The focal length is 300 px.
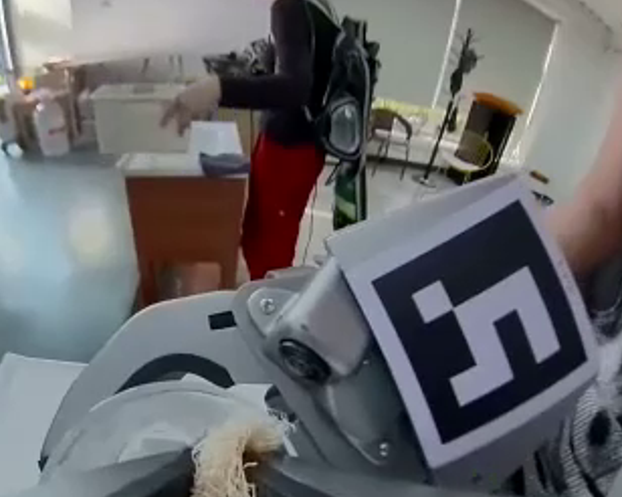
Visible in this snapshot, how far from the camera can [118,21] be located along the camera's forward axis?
2304 mm

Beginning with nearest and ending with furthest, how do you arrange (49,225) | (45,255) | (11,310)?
1. (11,310)
2. (45,255)
3. (49,225)

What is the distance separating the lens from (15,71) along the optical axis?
2275mm

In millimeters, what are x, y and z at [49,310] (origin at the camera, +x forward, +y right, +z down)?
(833, -944, 207)

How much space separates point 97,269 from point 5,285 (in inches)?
16.57

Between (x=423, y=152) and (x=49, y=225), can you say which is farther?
(x=423, y=152)

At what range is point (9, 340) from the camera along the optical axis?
2.203 ft

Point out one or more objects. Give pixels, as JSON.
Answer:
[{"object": "thin loofah", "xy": [223, 491]}]

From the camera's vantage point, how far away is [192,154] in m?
0.985

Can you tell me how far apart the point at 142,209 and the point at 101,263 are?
1.406 feet

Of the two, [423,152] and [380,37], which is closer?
[380,37]

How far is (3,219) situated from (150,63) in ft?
6.689

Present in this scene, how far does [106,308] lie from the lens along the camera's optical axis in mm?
929

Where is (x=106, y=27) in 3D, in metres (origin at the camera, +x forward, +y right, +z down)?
(2.291, -1.809, -2.315)

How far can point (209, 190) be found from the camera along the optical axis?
36.66 inches

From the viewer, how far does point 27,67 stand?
7.612ft

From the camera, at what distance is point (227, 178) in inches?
36.09

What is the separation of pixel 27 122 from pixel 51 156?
50.1cm
